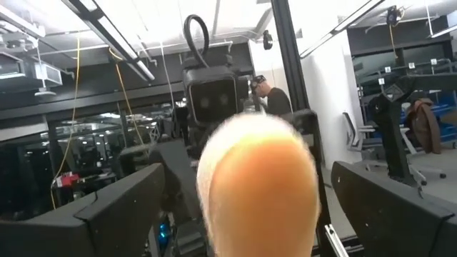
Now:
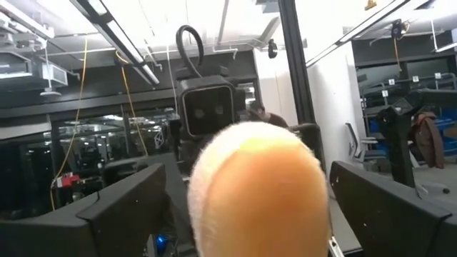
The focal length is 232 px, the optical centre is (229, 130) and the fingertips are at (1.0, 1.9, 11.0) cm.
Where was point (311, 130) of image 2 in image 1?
[310, 118]
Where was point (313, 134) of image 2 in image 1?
[311, 121]
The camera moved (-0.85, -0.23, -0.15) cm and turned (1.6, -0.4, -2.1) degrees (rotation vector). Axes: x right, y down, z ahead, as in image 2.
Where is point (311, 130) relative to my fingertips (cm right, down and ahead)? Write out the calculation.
Same point in image 1: (310, 118)
Lens distortion: small
Corrected for the turn = (310, 118) rotated by (-1.6, 0.4, 2.1) degrees = (312, 127)
Parallax in y = 127 − 130 = -3 px, too small to triangulate
Depth ≈ 21.2 cm
Right of the camera = (x − centre x) × depth ÷ focal length = (311 − 229) × 21.2 ÷ 232 = 7.5 cm
Down from the camera = (y − centre y) × depth ÷ focal length = (130 − 130) × 21.2 ÷ 232 = 0.0 cm
Offset = (right, down, depth) − fingertips = (7.5, 0.0, 21.2) − (1.0, 1.9, 11.0) = (6.5, -1.9, 10.2) cm
Is that point where the fingertips would close? no
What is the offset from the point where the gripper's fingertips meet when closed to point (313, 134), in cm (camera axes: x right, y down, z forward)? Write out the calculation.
Same point in image 1: (311, 121)
Lens distortion: small
Corrected for the turn = (311, 121) rotated by (-1.6, 0.4, 2.1) degrees = (313, 131)
Parallax in y = 131 − 134 = -3 px, too small to triangulate
Depth ≈ 21.4 cm
Right of the camera = (x − centre x) × depth ÷ focal length = (313 − 229) × 21.4 ÷ 232 = 7.7 cm
Down from the camera = (y − centre y) × depth ÷ focal length = (134 − 130) × 21.4 ÷ 232 = 0.4 cm
Offset = (right, down, depth) − fingertips = (7.7, 0.4, 21.4) − (1.0, 1.9, 11.0) = (6.7, -1.5, 10.4) cm
Is that point where the fingertips would close? no
